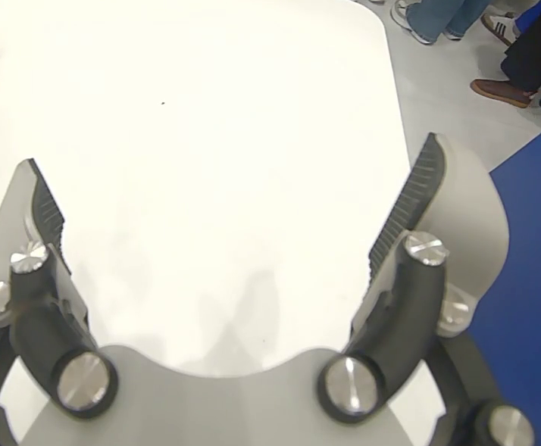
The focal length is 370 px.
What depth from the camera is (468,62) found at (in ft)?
5.297

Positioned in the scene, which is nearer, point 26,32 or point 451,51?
point 26,32

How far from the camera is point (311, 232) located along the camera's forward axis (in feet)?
0.947

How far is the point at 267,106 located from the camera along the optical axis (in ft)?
1.094

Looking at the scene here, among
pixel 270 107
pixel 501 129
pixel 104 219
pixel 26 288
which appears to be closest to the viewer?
pixel 26 288

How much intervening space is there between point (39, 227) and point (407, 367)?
0.283 ft

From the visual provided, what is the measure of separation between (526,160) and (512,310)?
6.31 inches

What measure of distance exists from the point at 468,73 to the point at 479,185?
5.941 ft

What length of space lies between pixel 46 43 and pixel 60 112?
9.4 cm

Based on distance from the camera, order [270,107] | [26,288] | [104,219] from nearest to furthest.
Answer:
[26,288] < [104,219] < [270,107]

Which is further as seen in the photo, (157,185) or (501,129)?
(501,129)

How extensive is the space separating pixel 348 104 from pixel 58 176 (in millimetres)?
274

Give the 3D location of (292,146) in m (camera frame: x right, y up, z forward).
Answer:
(0.026, 0.068, 0.320)

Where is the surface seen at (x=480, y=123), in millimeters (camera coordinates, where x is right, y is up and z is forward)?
(806, 381, 1438)

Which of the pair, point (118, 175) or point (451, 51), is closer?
point (118, 175)

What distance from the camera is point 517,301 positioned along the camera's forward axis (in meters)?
0.392

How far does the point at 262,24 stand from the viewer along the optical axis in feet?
1.261

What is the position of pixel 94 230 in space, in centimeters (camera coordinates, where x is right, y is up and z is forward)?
(-11.6, -0.7, 24.4)

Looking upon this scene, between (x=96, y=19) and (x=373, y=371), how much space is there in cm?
39.6

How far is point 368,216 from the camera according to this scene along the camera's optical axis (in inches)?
12.12

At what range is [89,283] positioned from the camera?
23.0 cm

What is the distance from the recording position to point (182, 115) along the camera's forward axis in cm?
30.4

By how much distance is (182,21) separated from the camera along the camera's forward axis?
1.170 feet
